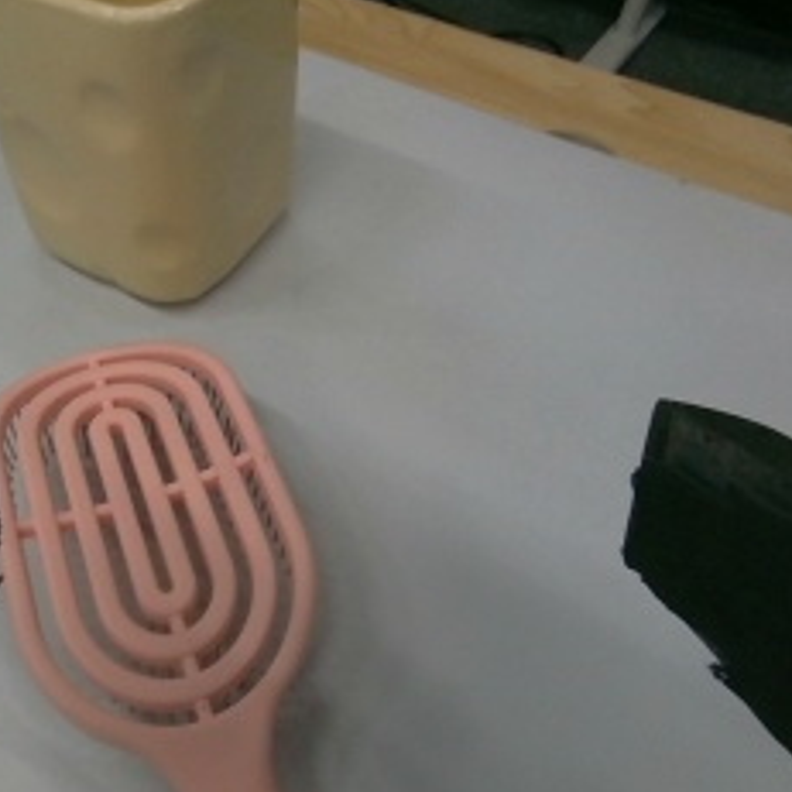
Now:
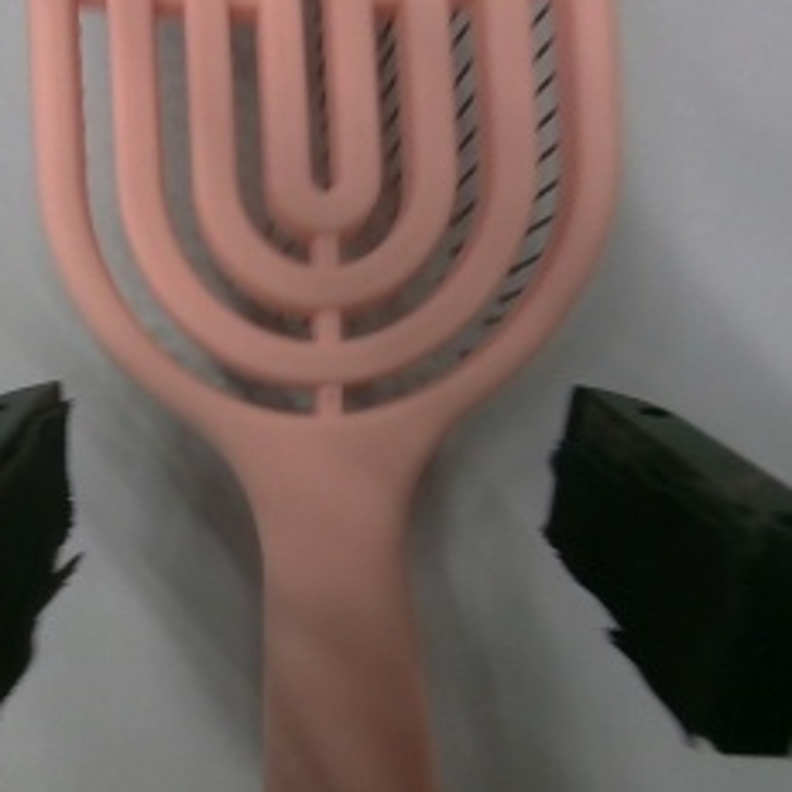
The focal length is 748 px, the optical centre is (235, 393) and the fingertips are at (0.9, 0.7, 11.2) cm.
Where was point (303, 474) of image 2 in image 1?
[198, 760]
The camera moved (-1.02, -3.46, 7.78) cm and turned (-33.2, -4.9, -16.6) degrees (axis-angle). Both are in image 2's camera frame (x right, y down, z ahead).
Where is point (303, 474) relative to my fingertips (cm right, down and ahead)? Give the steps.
Same point in image 1: (198, 760)
Lens distortion: small
Corrected for the turn = (198, 760) rotated by (33.2, 4.9, 16.6) degrees = (230, 291)
Disparity in y = 291 - 474 = -183 px
Pixels from centre = 291 - 393 = -102 px
Depth = (focal length * move down - pixels from centre * move ahead) / disparity = (748 * (-3.46) - (-102) * 7.78) / (-183) = (-2588.08 - (-793.56)) / (-183) = -1794.52 / (-183) = 9.8 cm
Right of the camera = (x - centre x) * depth / focal length = (303 - 235) * 9.8 / 748 = 0.9 cm
Down from the camera = (y - centre y) * depth / focal length = (474 - 393) * 9.8 / 748 = 1.1 cm
From the fingertips = (right, down, depth) - fingertips = (0.9, 1.1, 9.8) - (0.9, 0.7, 11.2) = (0.0, 0.4, -1.4) cm
If I closed now, would that point be between the fingertips? yes
